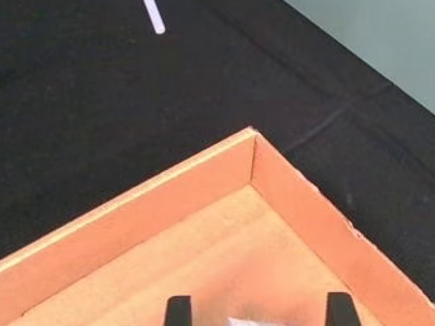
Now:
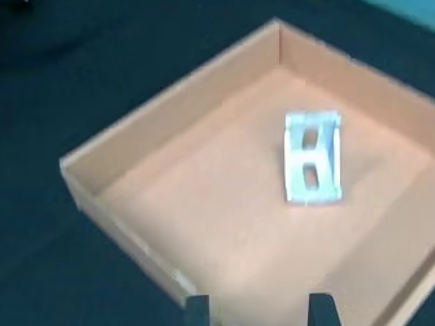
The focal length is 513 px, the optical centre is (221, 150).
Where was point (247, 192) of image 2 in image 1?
out of view
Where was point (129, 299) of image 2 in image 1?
out of view
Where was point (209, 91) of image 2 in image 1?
[123, 231]
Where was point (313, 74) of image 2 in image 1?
[296, 216]
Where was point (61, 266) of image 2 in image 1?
out of view
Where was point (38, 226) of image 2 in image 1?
out of view
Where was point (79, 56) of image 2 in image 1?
out of view
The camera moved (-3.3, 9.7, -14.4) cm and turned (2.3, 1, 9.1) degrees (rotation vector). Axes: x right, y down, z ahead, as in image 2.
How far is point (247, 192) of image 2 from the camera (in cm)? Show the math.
Same point in image 1: out of view, so can't triangulate
Depth by eye: about 33.7 cm
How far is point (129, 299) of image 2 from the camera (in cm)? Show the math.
Same point in image 1: out of view, so can't triangulate
Depth by eye: about 29.2 cm
